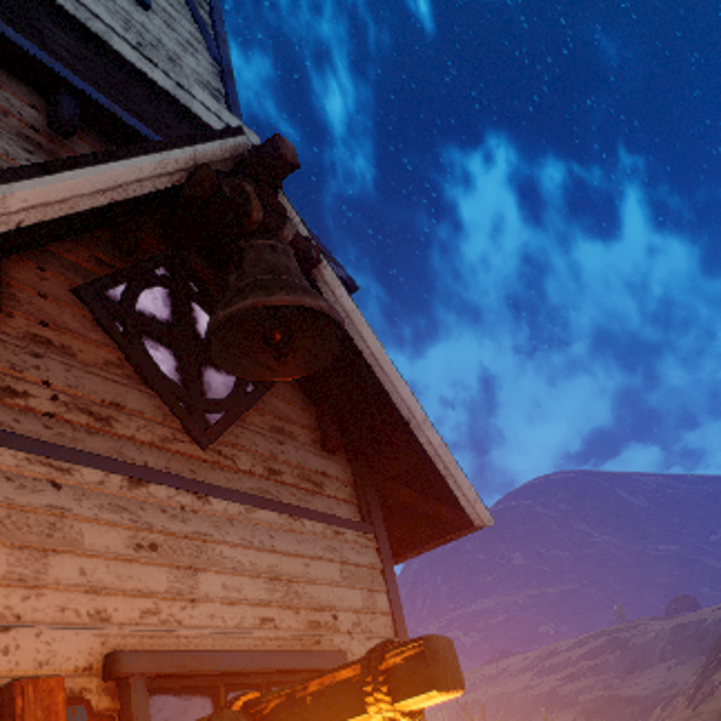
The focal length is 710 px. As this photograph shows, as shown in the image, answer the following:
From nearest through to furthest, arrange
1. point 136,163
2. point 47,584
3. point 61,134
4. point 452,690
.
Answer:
point 452,690 → point 47,584 → point 136,163 → point 61,134

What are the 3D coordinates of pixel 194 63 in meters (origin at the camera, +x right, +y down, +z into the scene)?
(-1.75, -3.23, 9.23)

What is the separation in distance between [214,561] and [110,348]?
1.59 meters

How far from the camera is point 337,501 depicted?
21.2ft

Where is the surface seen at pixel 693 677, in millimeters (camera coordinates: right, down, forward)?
(22839, 21835, 43374)

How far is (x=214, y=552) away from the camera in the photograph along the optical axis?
16.1 ft

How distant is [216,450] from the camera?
556cm

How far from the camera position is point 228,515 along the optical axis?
5188 mm

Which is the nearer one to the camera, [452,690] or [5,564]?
[452,690]

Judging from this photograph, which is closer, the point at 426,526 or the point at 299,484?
the point at 299,484

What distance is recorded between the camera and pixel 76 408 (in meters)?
4.77

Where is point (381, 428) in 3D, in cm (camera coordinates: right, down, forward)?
(22, 67, 677)

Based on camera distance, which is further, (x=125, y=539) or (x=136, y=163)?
(x=136, y=163)

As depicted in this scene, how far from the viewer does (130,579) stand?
4.30 m

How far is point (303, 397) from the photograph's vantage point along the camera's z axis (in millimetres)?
6878

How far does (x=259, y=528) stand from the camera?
539 centimetres

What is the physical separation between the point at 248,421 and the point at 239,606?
5.46 ft

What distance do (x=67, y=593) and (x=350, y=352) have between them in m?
3.28

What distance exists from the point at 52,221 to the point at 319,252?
84.0 inches

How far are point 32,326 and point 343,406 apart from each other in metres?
2.74

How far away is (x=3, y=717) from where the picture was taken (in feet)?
7.74

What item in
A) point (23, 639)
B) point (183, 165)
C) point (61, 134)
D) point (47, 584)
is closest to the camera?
point (23, 639)

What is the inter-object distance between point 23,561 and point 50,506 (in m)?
0.37
